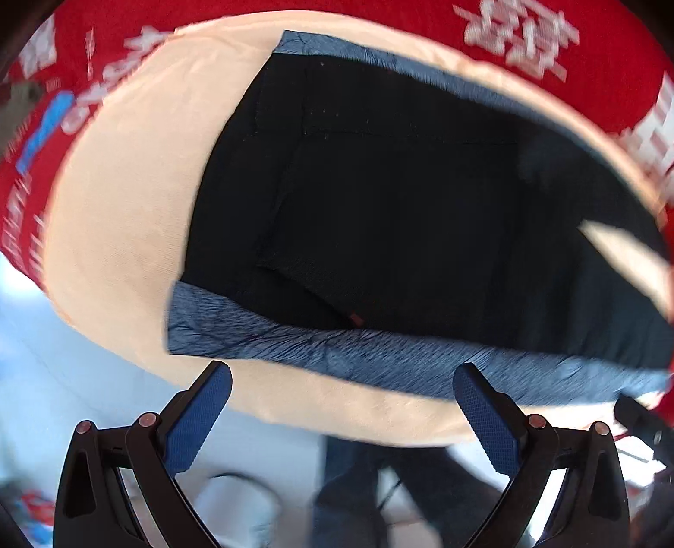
pixel (473, 218) z distance from camera = 18.2 centimetres.
camera range to pixel (172, 104) = 20.0 centimetres.
nearer item, pixel (432, 136) vs pixel (213, 277) = Pixel (213, 277).
depth of pixel (227, 77) = 20.8 centimetres.
